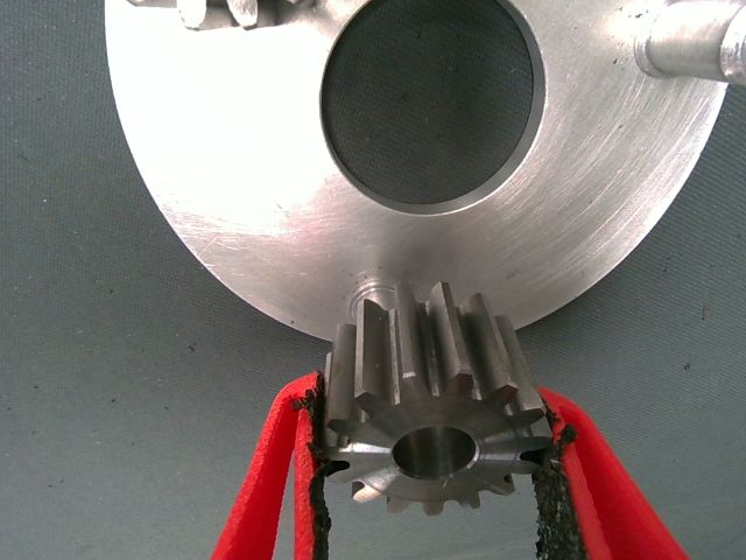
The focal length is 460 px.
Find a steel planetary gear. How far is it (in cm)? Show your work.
Position in the image: (436, 411)
Endpoints: (325, 417), (533, 380)
Size in pixels = sqrt((533 - 325)^2 + (417 - 380)^2) = 211 px
True size ≈ 3.6 cm
Depth = focal length * true size / size in pixels = 460 * 3.6 / 211 = 7.8 cm
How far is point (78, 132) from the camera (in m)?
0.102
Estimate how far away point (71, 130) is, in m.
0.101
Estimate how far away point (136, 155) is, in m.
0.102
